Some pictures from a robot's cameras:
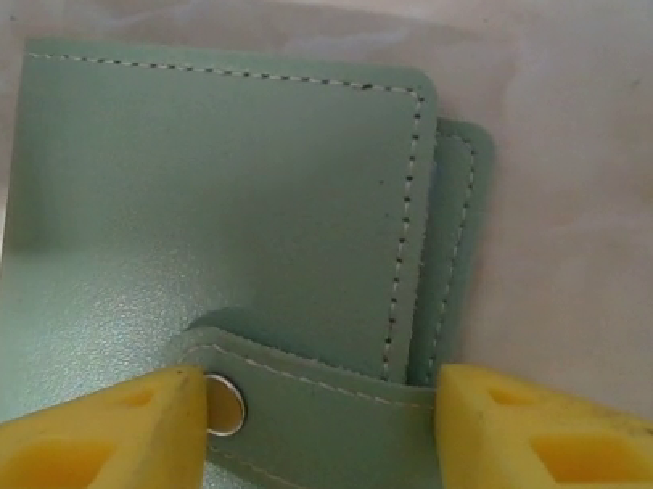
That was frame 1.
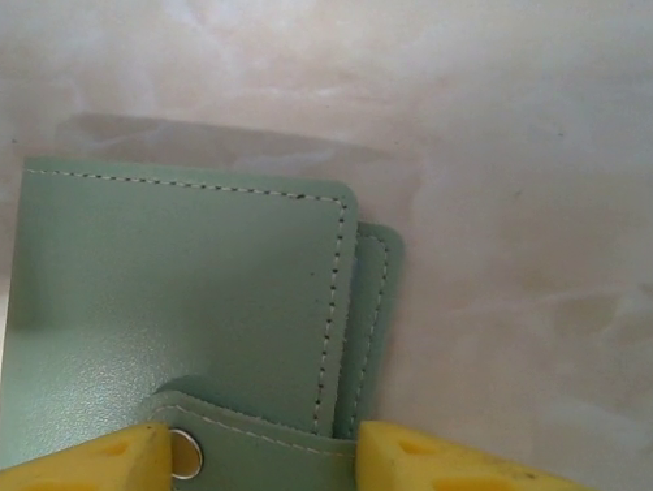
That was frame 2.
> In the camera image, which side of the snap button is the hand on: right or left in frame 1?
Right.
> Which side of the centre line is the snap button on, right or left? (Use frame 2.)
Left.
